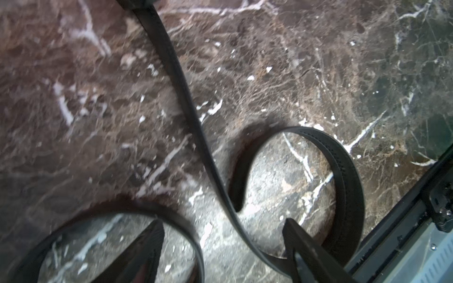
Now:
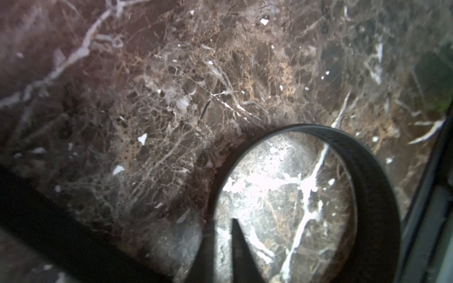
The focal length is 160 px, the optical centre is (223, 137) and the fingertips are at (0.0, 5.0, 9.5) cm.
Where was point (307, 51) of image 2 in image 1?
[370, 73]
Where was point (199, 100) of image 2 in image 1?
[304, 66]
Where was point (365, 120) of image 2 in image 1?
[389, 132]
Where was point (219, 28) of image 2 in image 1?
[327, 33]
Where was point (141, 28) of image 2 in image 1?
[289, 11]
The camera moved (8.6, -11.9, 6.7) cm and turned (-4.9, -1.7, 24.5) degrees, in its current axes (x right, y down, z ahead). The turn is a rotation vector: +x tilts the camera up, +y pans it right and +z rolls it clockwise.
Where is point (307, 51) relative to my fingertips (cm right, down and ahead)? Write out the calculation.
In image 1: (370, 73)
Lens distortion: small
With the camera's turn undone = (370, 73) rotated by (4.9, 1.7, -24.5) degrees = (341, -7)
Shift in y = -7 - 51 = -58 px
Pixels from centre = -7 - 137 = -144 px
Depth = (focal length * move down - pixels from centre * move ahead) / shift = (160 * (-11.9) - (-144) * 6.7) / (-58) = (-1904 - (-964.8)) / (-58) = -939.2 / (-58) = 16.2 cm
Right of the camera ~ 8.7 cm
Down from the camera ~ -8.3 cm
Offset = (right, down, depth) - fingertips = (8.7, -8.3, 16.2) - (0.0, 5.0, 9.5) = (8.7, -13.3, 6.7) cm
Between the fingers? no
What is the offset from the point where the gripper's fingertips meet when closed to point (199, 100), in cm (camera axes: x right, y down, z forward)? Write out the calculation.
In image 1: (304, 66)
Lens distortion: small
With the camera's turn undone = (304, 66) rotated by (4.9, 1.7, -24.5) degrees = (272, 18)
Shift in y = 18 - 100 = -82 px
Pixels from centre = 18 - 137 = -119 px
Depth = (focal length * move down - pixels from centre * move ahead) / shift = (160 * (-11.9) - (-119) * 6.7) / (-82) = (-1904 - (-797.3)) / (-82) = -1106.7 / (-82) = 13.5 cm
Right of the camera ~ -2.0 cm
Down from the camera ~ -2.9 cm
Offset = (right, down, depth) - fingertips = (-2.0, -2.9, 13.5) - (0.0, 5.0, 9.5) = (-2.0, -7.9, 4.0) cm
Between the fingers? no
